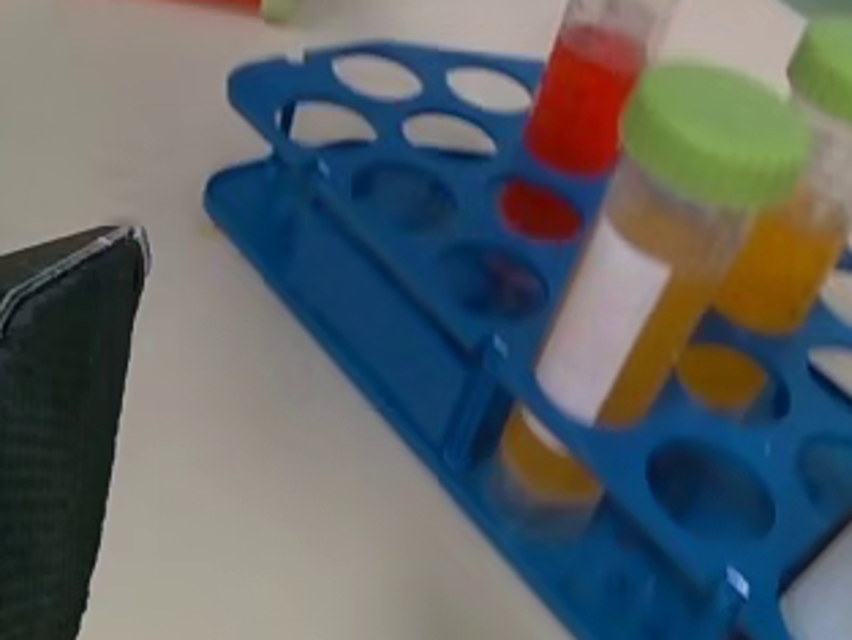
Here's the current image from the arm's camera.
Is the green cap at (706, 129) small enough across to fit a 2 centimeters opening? nope
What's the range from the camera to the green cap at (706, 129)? Around 20.2 centimeters.
